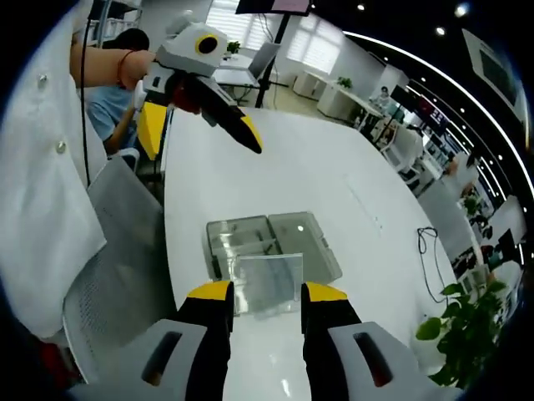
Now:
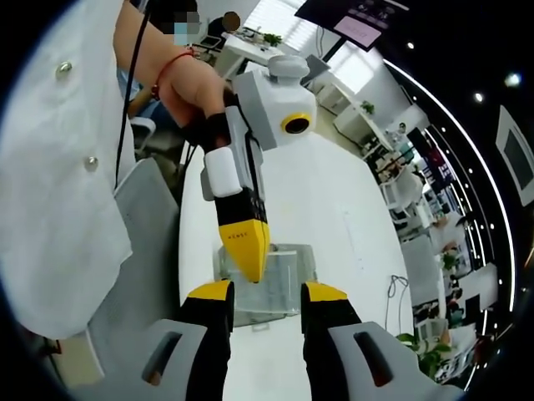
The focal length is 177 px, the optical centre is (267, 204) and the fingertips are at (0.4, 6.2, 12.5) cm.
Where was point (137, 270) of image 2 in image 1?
[124, 270]
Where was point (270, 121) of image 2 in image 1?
[184, 55]
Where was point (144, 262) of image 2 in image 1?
[131, 262]
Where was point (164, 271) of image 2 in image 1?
[154, 270]
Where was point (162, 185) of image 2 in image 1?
[136, 182]
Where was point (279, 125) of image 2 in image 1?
[194, 52]
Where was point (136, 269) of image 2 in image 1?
[123, 269]
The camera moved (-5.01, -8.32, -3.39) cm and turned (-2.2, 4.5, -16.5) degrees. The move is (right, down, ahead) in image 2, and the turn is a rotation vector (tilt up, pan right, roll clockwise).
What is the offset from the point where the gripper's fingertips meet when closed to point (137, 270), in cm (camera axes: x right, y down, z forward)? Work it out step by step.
Match in image 1: (124, 270)
Lens distortion: too large to triangulate
Depth ≈ 19.0 cm
Right of the camera ≈ -18.6 cm
Down from the camera ≈ 9.4 cm
From the fingertips = (right, down, depth) − fingertips = (-18.6, 9.4, 19.0) − (0.4, 6.2, 12.5) = (-19.0, 3.2, 6.5) cm
If I closed now, would that point be between the fingertips? no
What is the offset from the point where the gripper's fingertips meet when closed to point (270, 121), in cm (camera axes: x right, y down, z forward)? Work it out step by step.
Match in image 1: (184, 55)
Lens distortion: too large to triangulate
Depth ≈ 13.4 cm
Right of the camera ≈ 0.3 cm
Down from the camera ≈ -6.8 cm
From the fingertips = (right, down, depth) − fingertips = (0.3, -6.8, 13.4) − (0.4, 6.2, 12.5) = (-0.1, -13.0, 0.9) cm
If I closed now, would that point be between the fingertips? no
